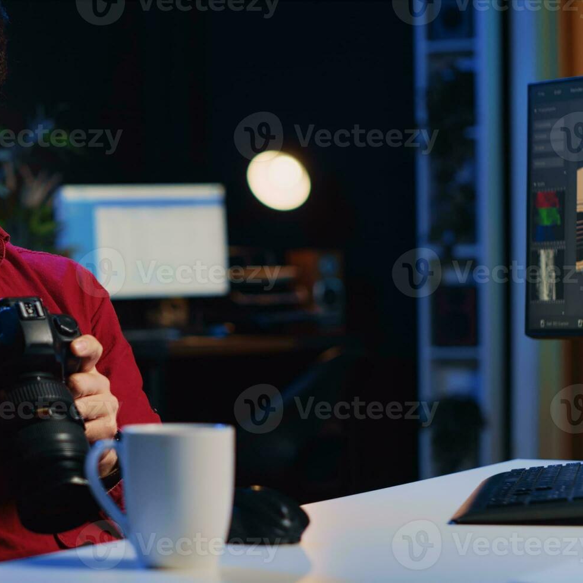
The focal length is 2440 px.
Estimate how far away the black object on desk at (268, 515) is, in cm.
278.7
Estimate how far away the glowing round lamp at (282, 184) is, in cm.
755.2
